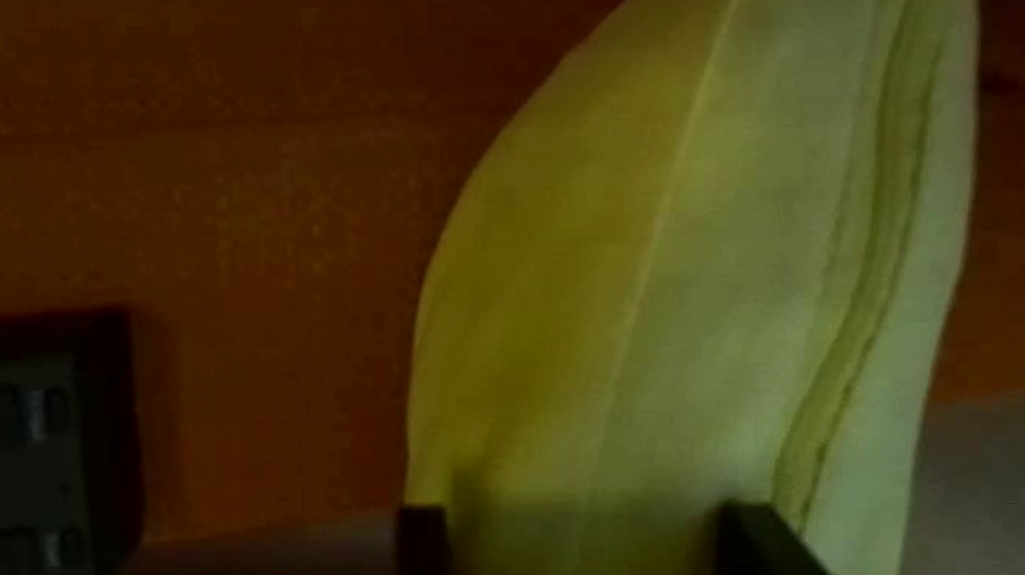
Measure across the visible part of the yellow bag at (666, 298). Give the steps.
Physical size ≈ 7.2 cm
Edge pixels: (438, 241), (932, 366)
Apparent size = √((932 - 438)² + (366 - 241)²) = 510 px
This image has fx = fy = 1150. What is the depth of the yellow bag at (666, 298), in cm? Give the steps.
Depth = focal length × physical size / apparent size = 1150 × 7.2 / 510 = 16.2 cm
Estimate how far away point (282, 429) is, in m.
0.20
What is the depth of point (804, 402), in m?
0.16
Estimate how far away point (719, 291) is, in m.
0.15
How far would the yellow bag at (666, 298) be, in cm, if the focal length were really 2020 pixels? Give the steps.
Depth = focal length × physical size / apparent size = 2020 × 7.2 / 510 = 28.5 cm
